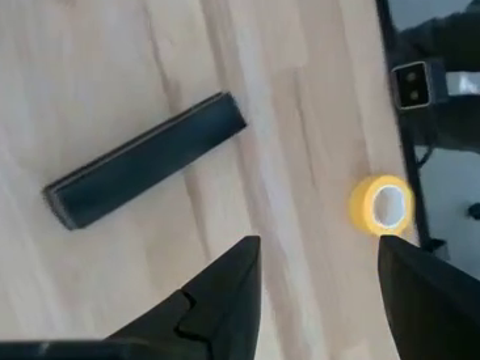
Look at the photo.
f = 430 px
Forward distance along the tool axis, fingertips to the yellow tape roll?
1: 7.8in
2: 11.3in
Answer:
2
Forward distance along the tool axis, fingertips to the slim black stapler?
1: 0.9in
2: 1.7in
3: 3.4in
4: 6.8in
Answer:
4
Is the yellow tape roll to the gripper's left or to its right?
1: left
2: right
Answer:
2
Left or right of the gripper: the slim black stapler?
1: right
2: left
Answer:
2
